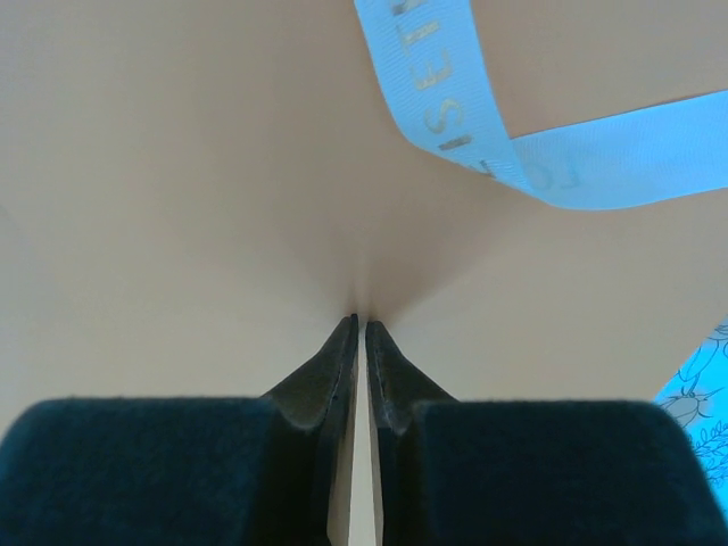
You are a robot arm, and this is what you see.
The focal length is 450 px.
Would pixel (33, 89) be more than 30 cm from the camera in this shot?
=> No
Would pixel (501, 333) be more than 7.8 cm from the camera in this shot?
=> Yes
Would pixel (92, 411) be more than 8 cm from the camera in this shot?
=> No
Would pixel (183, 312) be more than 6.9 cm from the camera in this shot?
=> Yes
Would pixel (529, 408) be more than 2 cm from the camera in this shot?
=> Yes
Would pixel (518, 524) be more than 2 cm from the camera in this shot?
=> Yes
